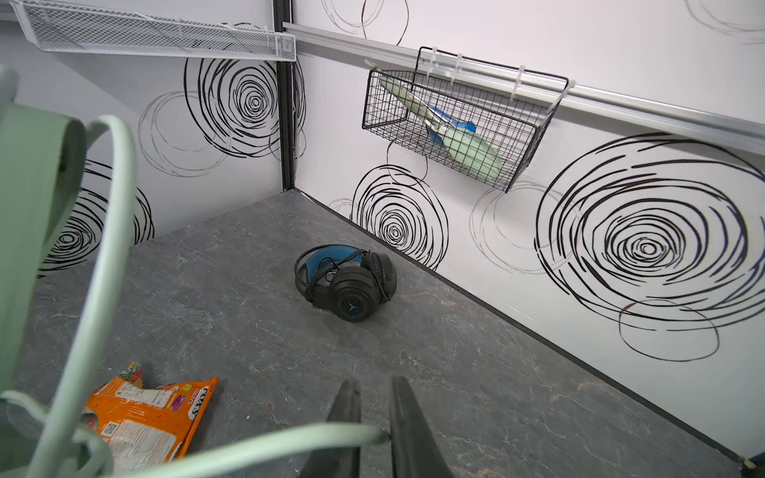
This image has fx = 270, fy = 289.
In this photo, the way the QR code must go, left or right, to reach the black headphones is right.
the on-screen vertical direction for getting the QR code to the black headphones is up
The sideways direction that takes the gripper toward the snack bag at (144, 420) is left.
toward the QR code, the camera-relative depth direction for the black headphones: closer
